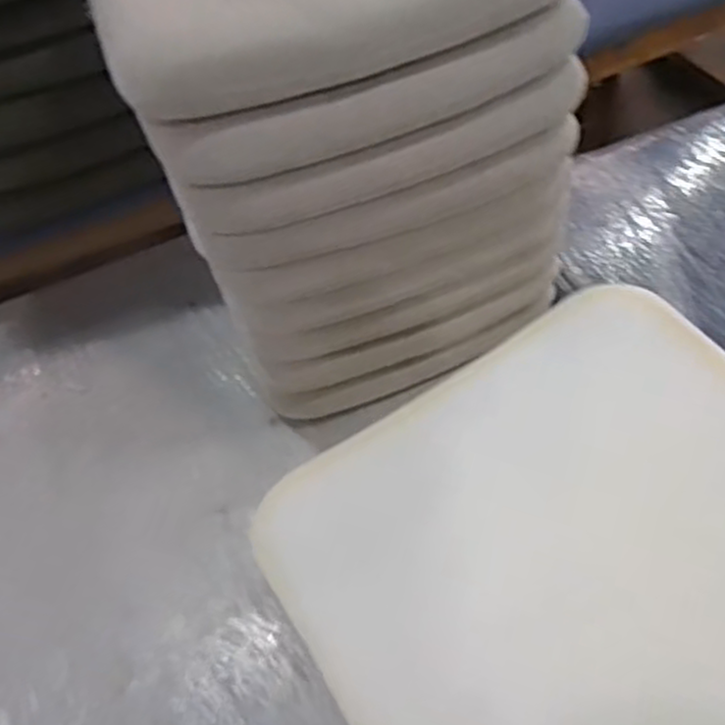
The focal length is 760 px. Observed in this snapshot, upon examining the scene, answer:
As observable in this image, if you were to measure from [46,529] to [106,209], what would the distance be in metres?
0.512

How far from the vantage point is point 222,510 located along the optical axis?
1.008m

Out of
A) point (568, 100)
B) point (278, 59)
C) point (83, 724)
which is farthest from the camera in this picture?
point (83, 724)

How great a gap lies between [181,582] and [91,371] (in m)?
0.406

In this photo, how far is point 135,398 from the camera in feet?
3.781

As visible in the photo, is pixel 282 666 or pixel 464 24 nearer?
pixel 464 24

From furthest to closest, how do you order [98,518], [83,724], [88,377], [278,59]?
1. [88,377]
2. [98,518]
3. [83,724]
4. [278,59]

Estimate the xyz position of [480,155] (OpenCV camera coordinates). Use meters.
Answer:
(0.124, -0.216, 0.767)

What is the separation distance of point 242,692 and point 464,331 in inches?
19.74

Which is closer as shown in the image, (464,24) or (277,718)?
(464,24)

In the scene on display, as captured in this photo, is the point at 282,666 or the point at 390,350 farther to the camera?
the point at 390,350

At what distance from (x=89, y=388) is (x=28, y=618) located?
1.123 feet

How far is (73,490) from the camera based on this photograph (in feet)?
3.505

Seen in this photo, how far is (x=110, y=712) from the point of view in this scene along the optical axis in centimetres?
87.9

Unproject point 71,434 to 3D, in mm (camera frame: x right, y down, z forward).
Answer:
(-406, 97, 1132)

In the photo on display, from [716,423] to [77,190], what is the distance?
0.998 m

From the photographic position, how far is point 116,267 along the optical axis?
4.339 feet

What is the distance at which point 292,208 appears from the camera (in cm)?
76.5

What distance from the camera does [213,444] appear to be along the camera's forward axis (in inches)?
42.45

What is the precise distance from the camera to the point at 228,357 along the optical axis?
3.796 feet

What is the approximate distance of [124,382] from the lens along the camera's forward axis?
3.861 ft

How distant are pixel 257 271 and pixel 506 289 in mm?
329

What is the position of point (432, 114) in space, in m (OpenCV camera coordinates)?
(0.069, -0.239, 0.711)
